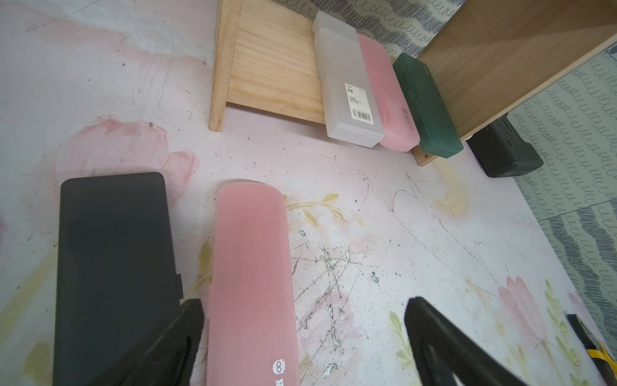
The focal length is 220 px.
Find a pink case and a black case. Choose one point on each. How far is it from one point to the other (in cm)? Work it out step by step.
Pink case: at (251, 314), depth ≈ 19.0 cm
Black case: at (508, 157), depth ≈ 50.8 cm
Offset across the image ≈ 55.5 cm
Depth offset = 50.8 - 19.0 = 31.8 cm
Distance = √(offset across the image² + depth offset²) = √(55.5² + 31.8²) = 64.0 cm
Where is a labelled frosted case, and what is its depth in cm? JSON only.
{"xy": [350, 106], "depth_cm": 25.8}
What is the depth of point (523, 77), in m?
0.298
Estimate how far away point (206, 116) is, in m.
0.277
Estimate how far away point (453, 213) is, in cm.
41.6
